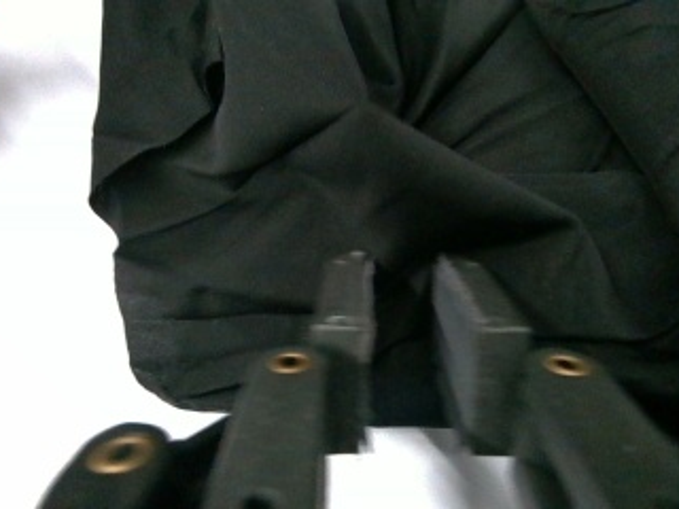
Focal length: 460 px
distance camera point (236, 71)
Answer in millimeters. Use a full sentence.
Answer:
Point (236, 71) is at a depth of 104 mm.
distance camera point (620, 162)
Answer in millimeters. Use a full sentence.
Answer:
Point (620, 162) is at a depth of 94 mm.
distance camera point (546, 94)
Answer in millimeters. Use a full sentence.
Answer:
Point (546, 94) is at a depth of 102 mm.
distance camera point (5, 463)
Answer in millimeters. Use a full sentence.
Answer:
Point (5, 463) is at a depth of 125 mm.
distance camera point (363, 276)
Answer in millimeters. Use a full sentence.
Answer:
Point (363, 276) is at a depth of 86 mm.
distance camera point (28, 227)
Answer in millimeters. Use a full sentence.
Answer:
Point (28, 227) is at a depth of 153 mm.
